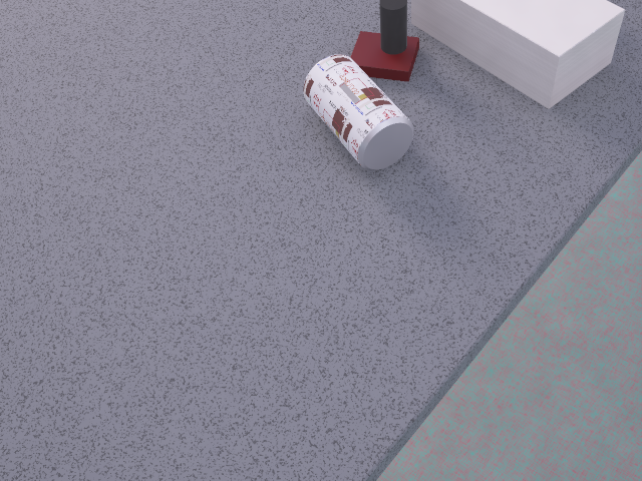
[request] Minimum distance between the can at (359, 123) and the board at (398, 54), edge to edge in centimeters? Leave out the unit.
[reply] 2.9
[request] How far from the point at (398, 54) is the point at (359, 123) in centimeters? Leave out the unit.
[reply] 16.5
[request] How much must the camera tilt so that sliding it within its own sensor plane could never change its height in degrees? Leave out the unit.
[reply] 37
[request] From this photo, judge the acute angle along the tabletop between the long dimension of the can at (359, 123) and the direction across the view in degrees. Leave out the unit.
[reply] 61
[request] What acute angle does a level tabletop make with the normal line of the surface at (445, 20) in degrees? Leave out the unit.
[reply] 0
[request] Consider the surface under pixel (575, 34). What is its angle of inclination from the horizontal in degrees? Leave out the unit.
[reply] 0
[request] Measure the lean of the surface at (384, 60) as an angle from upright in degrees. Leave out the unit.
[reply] 90
